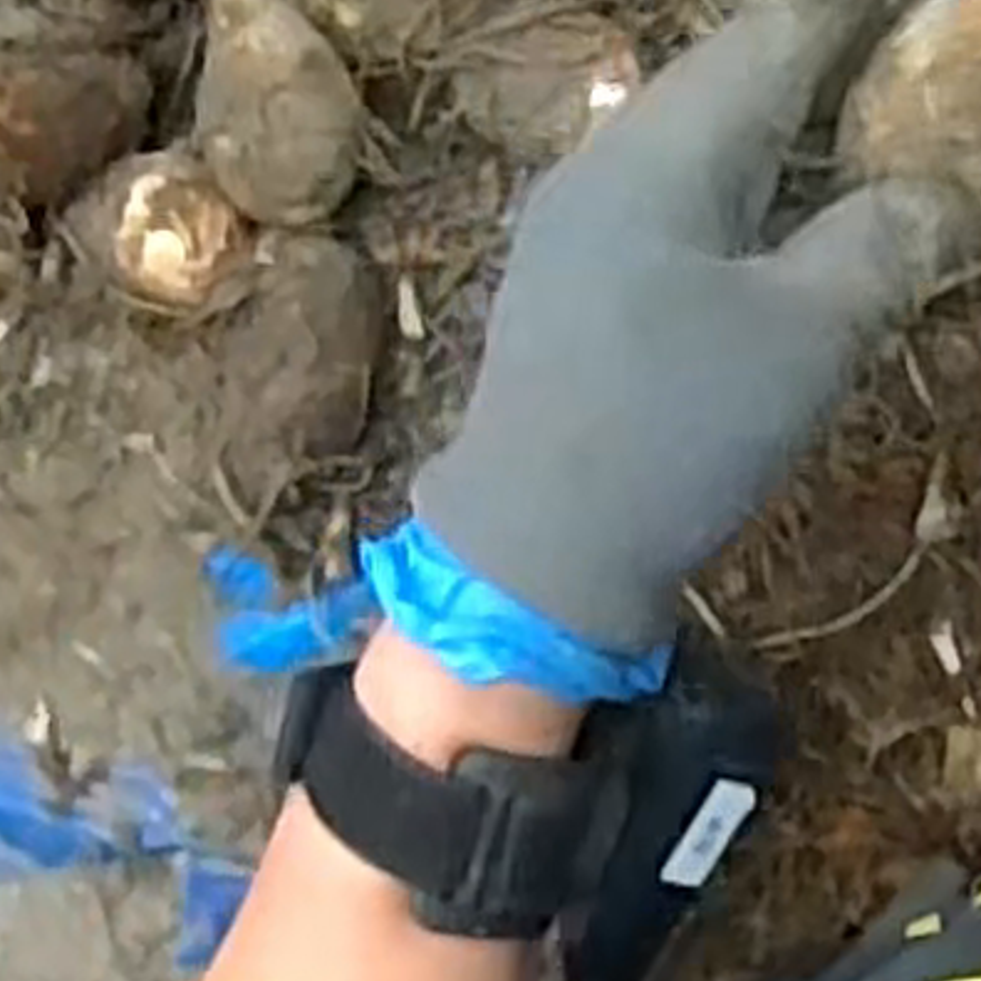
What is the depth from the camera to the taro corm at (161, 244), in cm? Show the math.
Edges: (106, 173), (232, 305)
Physical span across the view ~ 5.0 cm
Span in pixels = sqrt((232 - 106)**2 + (305 - 173)**2) = 182 px
Focal length ~ 1780 px
Depth = focal length * physical span / span in pixels = 1780 * 5.0 / 182 = 48.9 cm
